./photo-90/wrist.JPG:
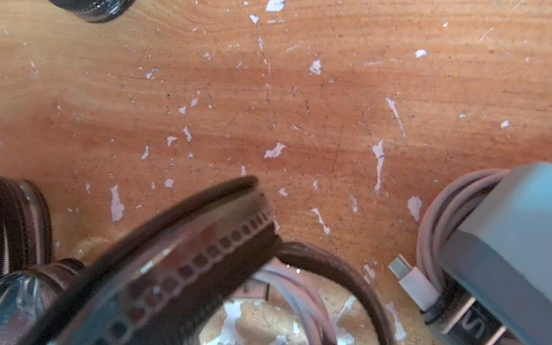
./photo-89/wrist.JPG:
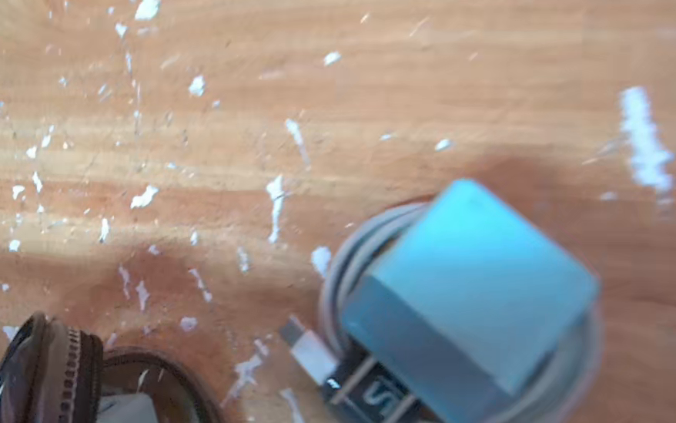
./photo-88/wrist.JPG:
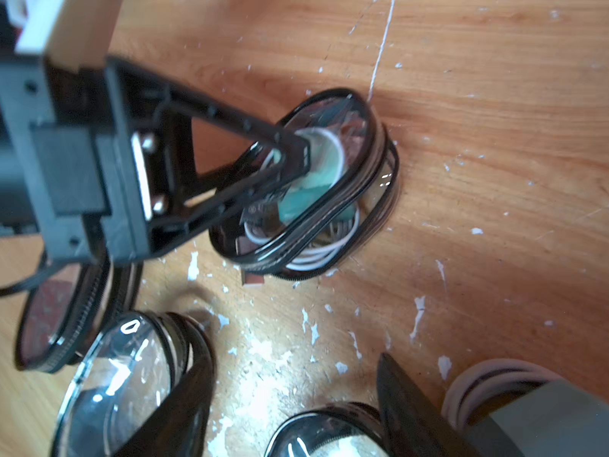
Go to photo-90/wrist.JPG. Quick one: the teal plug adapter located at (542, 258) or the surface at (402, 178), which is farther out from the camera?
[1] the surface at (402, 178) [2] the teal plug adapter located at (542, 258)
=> 1
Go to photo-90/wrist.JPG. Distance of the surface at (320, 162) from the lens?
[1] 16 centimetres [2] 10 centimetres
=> 1
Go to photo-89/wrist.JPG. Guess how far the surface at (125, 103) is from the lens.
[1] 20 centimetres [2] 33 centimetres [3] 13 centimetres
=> 1
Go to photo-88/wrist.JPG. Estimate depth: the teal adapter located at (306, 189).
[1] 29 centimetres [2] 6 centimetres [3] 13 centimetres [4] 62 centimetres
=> 3
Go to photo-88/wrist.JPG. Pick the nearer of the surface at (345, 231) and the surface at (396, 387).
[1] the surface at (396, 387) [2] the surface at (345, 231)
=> 1
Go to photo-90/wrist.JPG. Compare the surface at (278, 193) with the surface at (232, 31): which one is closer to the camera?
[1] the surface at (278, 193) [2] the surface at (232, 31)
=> 1
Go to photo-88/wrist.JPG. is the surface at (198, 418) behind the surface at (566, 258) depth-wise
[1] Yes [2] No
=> 2
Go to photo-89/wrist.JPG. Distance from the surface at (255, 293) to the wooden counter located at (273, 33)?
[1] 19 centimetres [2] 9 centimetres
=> 2
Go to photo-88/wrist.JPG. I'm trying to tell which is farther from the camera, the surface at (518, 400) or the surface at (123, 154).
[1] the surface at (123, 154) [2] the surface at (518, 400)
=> 2
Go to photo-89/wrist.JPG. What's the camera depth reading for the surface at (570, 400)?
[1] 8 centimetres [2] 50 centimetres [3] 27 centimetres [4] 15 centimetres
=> 4
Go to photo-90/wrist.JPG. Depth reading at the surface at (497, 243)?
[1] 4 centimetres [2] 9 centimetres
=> 2
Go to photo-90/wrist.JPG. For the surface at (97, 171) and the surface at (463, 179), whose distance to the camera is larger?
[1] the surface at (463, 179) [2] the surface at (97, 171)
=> 2
